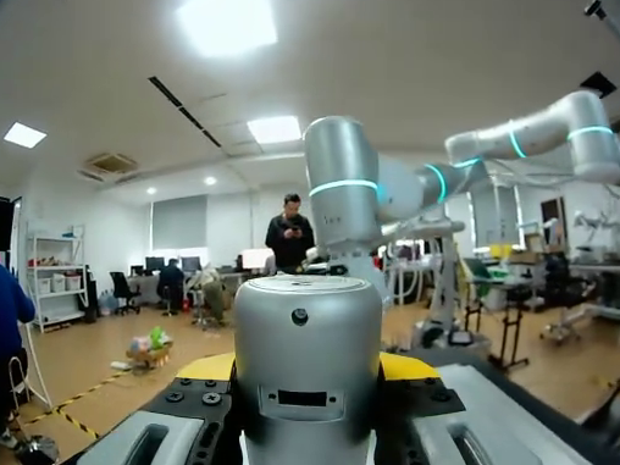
Hey, which is nearer the camera, the point at x=195, y=332 or the point at x=233, y=99? Answer: the point at x=233, y=99
Does the camera see the point at x=150, y=114 at a greater distance than the point at x=425, y=158? Answer: no
Tell me how far into the scene the point at x=316, y=98 sits, measured from the camera. In feet, please. Answer: 8.2 feet
Estimate the distance between the camera and the point at x=200, y=212. In feet, please. Answer: 16.3 feet
depth from camera for the point at x=209, y=169
In feet, please. Answer: 13.1 feet
how far apart the point at x=209, y=169 and the point at x=233, y=99
In feet, please. Answer: 6.2 feet
How far from the point at x=150, y=114 is the point at x=195, y=332 (feet)? Answer: 9.5 feet
